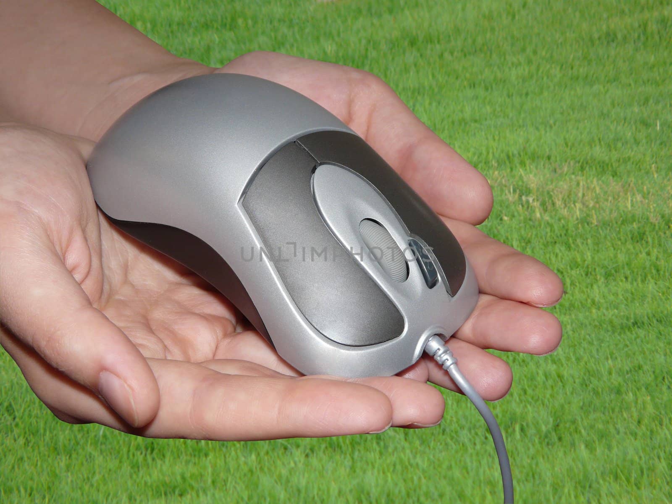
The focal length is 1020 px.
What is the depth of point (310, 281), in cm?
27.0
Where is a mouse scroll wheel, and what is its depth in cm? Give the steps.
Position in the image: (384, 249)
Endpoints: (363, 220), (405, 279)
Size in the image = sqrt((405 - 363)^2 + (279 - 220)^2) = 72 px
Physical size: about 2.0 cm
Depth = focal length * physical size / size in the image = 1020 * 2.0 / 72 = 28.3 cm
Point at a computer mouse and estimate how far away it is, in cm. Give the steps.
Position in the image: (286, 221)
Endpoints: (122, 117), (453, 332)
Size in the image = sqrt((453 - 122)^2 + (332 - 117)^2) = 395 px
Physical size: about 10.9 cm
Depth = focal length * physical size / size in the image = 1020 * 10.9 / 395 = 28.1 cm
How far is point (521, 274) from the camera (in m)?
0.296
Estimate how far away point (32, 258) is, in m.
0.254
